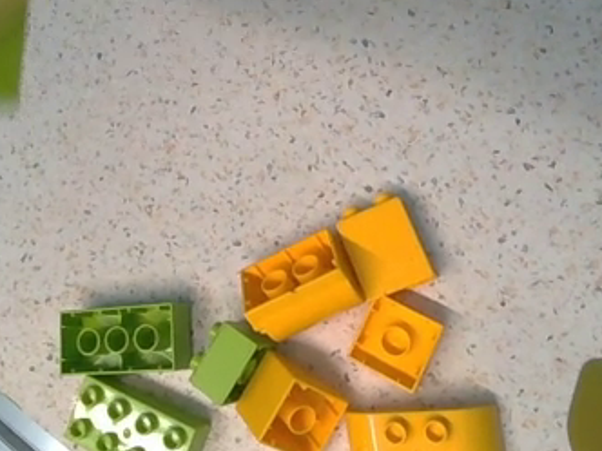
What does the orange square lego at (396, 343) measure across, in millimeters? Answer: 31 mm
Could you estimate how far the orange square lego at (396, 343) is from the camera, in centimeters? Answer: 30.8 cm
